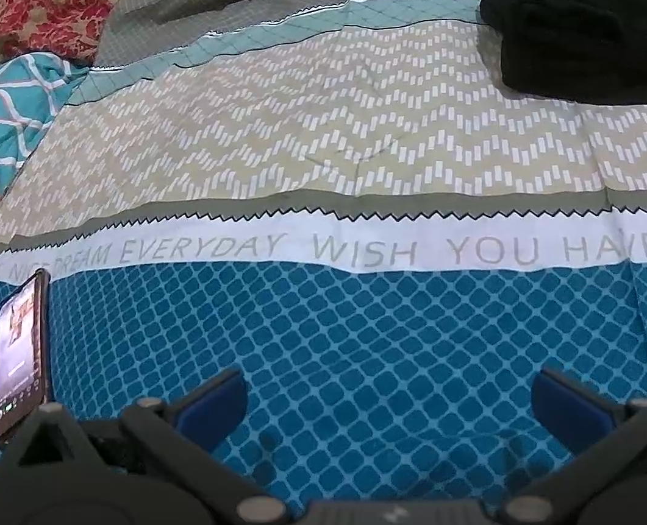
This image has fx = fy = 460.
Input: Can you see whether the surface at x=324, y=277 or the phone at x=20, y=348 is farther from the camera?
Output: phone at x=20, y=348
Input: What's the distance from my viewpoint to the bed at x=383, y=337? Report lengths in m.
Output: 0.236
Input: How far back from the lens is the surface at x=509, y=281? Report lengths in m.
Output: 0.236
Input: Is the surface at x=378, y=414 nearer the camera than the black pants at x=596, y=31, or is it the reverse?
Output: surface at x=378, y=414
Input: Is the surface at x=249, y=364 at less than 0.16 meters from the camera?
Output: no
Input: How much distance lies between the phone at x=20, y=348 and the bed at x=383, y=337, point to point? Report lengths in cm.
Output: 30.5
